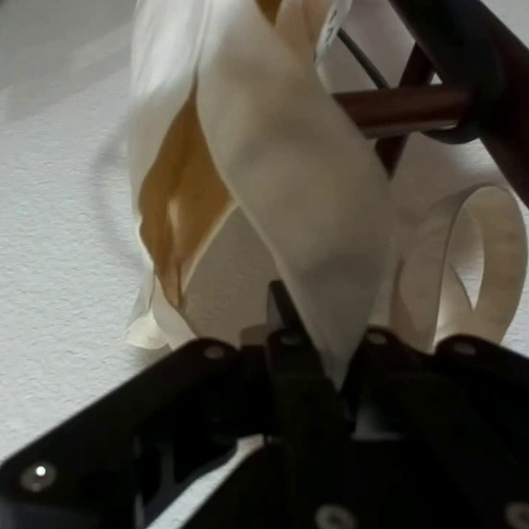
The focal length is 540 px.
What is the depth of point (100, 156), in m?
0.68
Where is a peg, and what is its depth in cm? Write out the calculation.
Location: (407, 110)
Opposite edges: (401, 86), (405, 134)
Size in pixels = √((405 - 401)² + (134 - 86)²) = 48 px
Real size ≈ 1.9 cm
Distance = focal length × real size / size in pixels = 540 × 1.9 / 48 = 21.4 cm
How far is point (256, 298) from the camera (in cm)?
48.8
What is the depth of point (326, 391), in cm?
10.0
